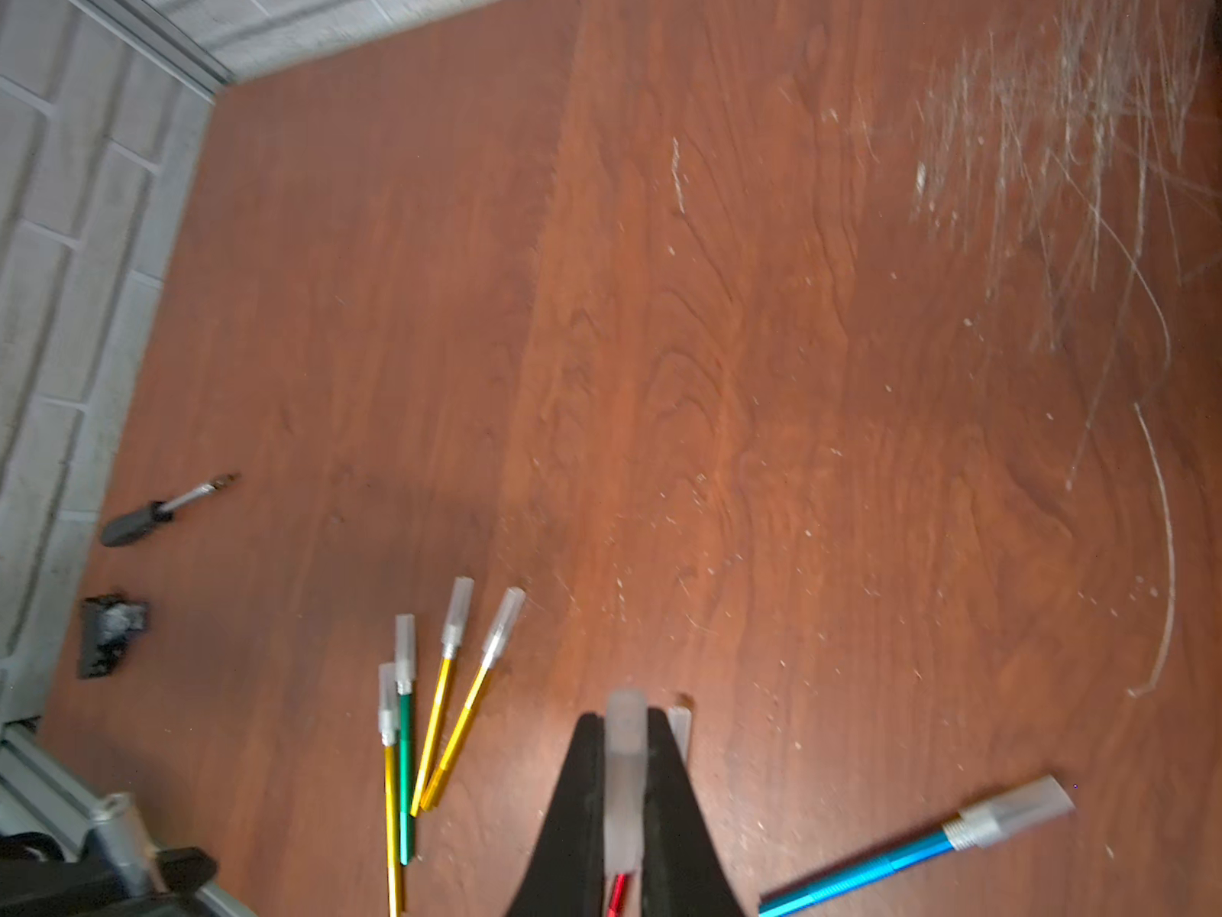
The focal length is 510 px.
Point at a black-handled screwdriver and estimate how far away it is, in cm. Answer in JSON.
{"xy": [138, 523], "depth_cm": 49.3}
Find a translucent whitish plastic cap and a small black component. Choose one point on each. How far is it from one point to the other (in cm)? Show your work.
Translucent whitish plastic cap: pixel (1034, 804), depth ≈ 21.5 cm
Small black component: pixel (112, 619), depth ≈ 47.9 cm
Gap in the image plane ≈ 64.9 cm
Depth gap = 47.9 - 21.5 = 26.4 cm
Distance = √(gap in the image plane² + depth gap²) = √(64.9² + 26.4²) = 70.1 cm
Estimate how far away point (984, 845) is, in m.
0.221
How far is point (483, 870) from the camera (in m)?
0.308
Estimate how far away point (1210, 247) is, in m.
0.226
